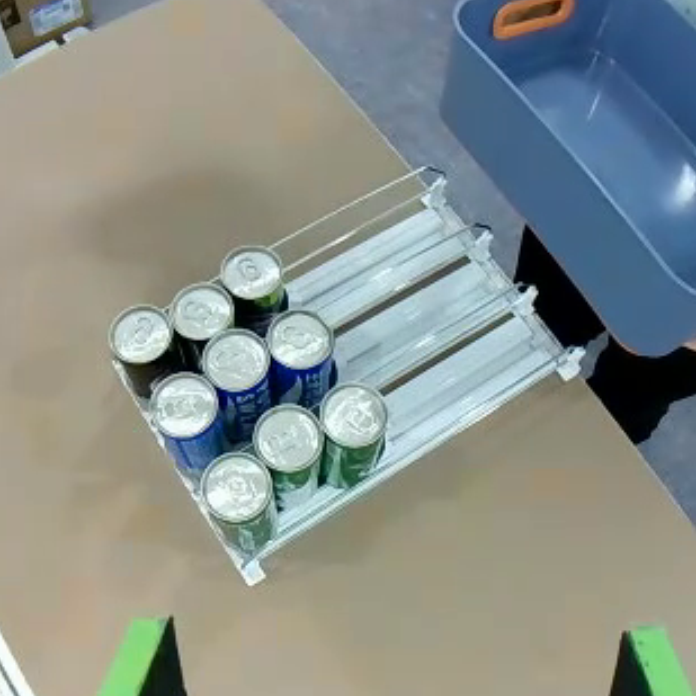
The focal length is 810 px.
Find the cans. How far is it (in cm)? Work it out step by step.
Location: (239, 408)
Opposite edges: (224, 331), (257, 417)
Apparent span = sqrt((257 - 224)**2 + (417 - 331)**2) = 92 px
Physical span ~ 7.2 cm
Depth = focal length * physical span / apparent span = 810 * 7.2 / 92 = 63.4 cm
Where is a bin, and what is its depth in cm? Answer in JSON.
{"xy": [631, 152], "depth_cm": 61.3}
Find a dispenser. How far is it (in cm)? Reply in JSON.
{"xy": [440, 300], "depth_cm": 79.6}
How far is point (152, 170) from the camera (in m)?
0.828
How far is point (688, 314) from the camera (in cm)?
47.3
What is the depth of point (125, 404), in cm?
73.8
